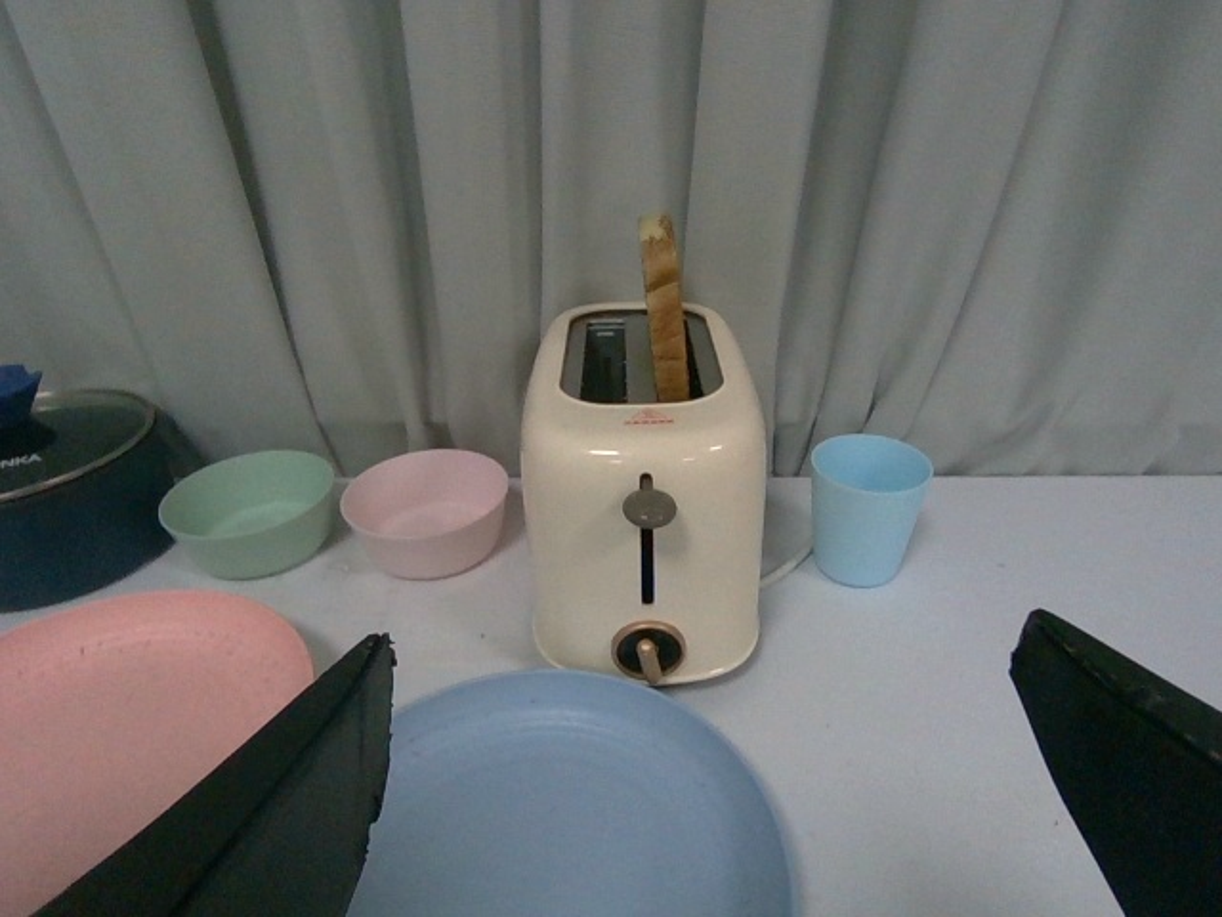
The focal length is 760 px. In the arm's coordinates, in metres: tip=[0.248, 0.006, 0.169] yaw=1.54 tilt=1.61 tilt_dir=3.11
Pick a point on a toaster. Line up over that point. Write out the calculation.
Toaster: pixel (642, 488)
Going straight down, the gripper lands: below the picture
Offset right in the picture ≈ 0.003 m
Offset up in the picture ≈ 0.230 m
Picture right, in the arm's axes = (cos(yaw), sin(yaw)) = (cos(1.54), sin(1.54)) = (0.031, 1.000)
Picture up, in the arm's axes = (-sin(yaw), cos(yaw)) = (-1.000, 0.031)
Move = offset right × picture right + offset up × picture up = 0.003 × (0.031, 1.000) + 0.230 × (-1.000, 0.031) = (-0.230, 0.010) m
Target = tip + move = (0.248, 0.006) + (-0.230, 0.010) = (0.018, 0.016) m
Length of the move = √((-0.230)² + 0.010²) = 0.230 m
Lined up before the move (within 0.02 m)? 0.230 ≥ 0.02, so no
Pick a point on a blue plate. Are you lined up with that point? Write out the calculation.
Blue plate: pixel (558, 793)
Going straight down, the gripper lands: below the picture
Offset right in the picture ≈ -0.041 m
Offset up in the picture ≈ 0.177 m
Picture right, in the arm's axes = (cos(yaw), sin(yaw)) = (cos(1.54), sin(1.54)) = (0.031, 1.000)
Picture up, in the arm's axes = (-sin(yaw), cos(yaw)) = (-1.000, 0.031)
Move = offset right × picture right + offset up × picture up = -0.041 × (0.031, 1.000) + 0.177 × (-1.000, 0.031) = (-0.178, -0.036) m
Target = tip + move = (0.248, 0.006) + (-0.178, -0.036) = (0.070, -0.030) m
Length of the move = √((-0.178)² + (-0.036)²) = 0.182 m
Lined up (within 0.02 m)? 0.182 ≥ 0.02, so no
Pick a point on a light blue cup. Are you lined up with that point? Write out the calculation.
Light blue cup: pixel (846, 511)
Going straight down, the gripper lands: below the picture
Offset right in the picture ≈ 0.133 m
Offset up in the picture ≈ 0.330 m
Picture right, in the arm's axes = (cos(yaw), sin(yaw)) = (cos(1.54), sin(1.54)) = (0.031, 1.000)
Picture up, in the arm's axes = (-sin(yaw), cos(yaw)) = (-1.000, 0.031)
Move = offset right × picture right + offset up × picture up = 0.133 × (0.031, 1.000) + 0.330 × (-1.000, 0.031) = (-0.326, 0.143) m
Target = tip + move = (0.248, 0.006) + (-0.326, 0.143) = (-0.078, 0.149) m
Length of the move = √((-0.326)² + 0.143²) = 0.356 m
Lined up (within 0.02 m)? 0.356 ≥ 0.02, so no
